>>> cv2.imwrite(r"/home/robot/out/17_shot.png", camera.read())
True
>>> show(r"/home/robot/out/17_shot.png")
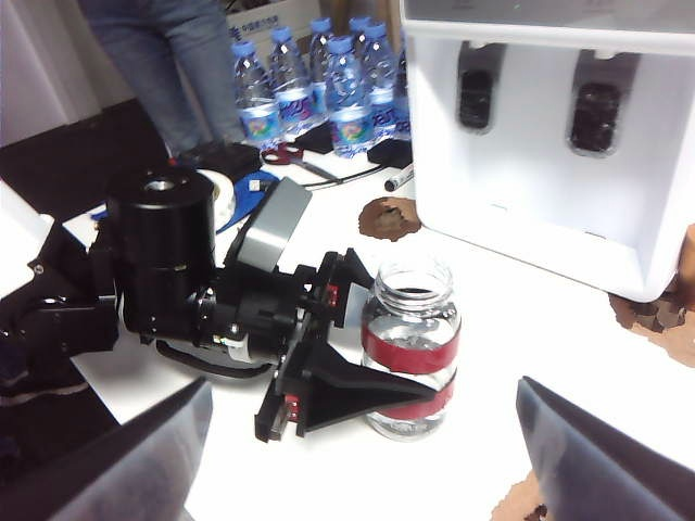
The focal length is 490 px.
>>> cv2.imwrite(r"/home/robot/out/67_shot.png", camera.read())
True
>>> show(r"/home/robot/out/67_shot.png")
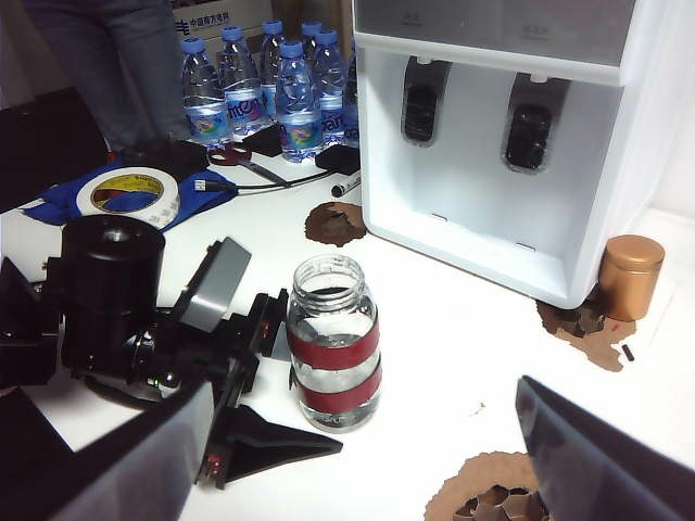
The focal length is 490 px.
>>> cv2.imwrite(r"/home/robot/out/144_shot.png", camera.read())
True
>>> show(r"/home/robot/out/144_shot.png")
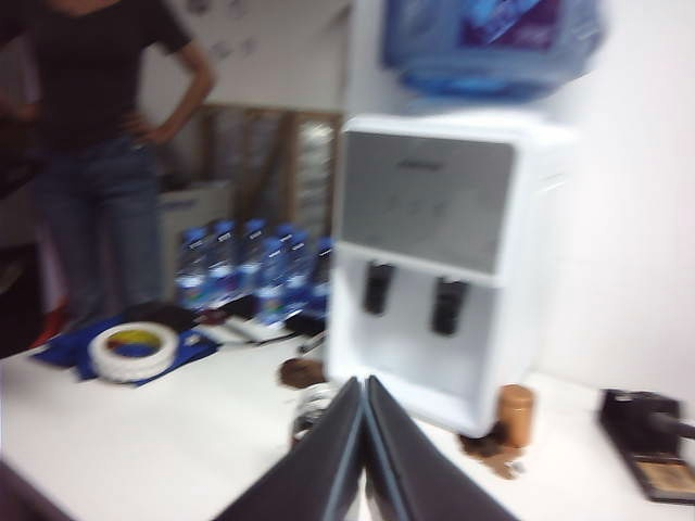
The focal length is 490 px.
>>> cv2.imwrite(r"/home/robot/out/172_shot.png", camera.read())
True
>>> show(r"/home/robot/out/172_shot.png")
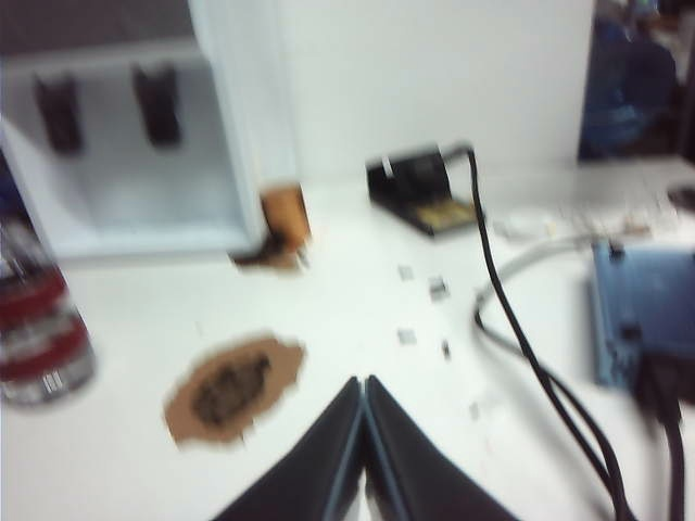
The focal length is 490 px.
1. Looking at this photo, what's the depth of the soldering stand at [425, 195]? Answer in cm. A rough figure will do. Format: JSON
{"estimate_cm": 62}
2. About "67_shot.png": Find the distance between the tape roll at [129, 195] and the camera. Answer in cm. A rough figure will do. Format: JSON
{"estimate_cm": 65}
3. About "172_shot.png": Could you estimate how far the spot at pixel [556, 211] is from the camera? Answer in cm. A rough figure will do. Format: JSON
{"estimate_cm": 60}
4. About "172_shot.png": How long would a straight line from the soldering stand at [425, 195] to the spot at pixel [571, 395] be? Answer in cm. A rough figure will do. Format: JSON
{"estimate_cm": 36}
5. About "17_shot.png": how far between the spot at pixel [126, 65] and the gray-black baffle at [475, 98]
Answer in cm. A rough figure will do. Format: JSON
{"estimate_cm": 123}
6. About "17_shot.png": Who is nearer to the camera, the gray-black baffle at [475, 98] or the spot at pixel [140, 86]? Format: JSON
{"estimate": "gray-black baffle at [475, 98]"}
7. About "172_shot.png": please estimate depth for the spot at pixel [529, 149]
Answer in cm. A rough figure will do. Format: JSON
{"estimate_cm": 75}
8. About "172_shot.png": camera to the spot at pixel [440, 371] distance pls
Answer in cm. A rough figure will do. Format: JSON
{"estimate_cm": 36}
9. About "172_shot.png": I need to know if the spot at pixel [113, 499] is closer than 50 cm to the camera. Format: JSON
{"estimate": true}
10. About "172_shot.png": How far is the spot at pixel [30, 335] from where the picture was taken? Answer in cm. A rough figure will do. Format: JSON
{"estimate_cm": 34}
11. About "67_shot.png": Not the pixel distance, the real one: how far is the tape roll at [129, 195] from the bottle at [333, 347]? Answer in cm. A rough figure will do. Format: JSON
{"estimate_cm": 45}
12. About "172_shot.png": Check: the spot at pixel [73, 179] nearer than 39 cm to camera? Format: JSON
{"estimate": false}
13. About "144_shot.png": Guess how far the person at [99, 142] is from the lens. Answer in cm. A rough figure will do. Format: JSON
{"estimate_cm": 143}
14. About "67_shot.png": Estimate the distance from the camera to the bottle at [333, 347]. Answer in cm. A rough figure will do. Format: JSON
{"estimate_cm": 32}
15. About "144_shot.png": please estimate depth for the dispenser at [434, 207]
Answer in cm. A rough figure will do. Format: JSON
{"estimate_cm": 60}
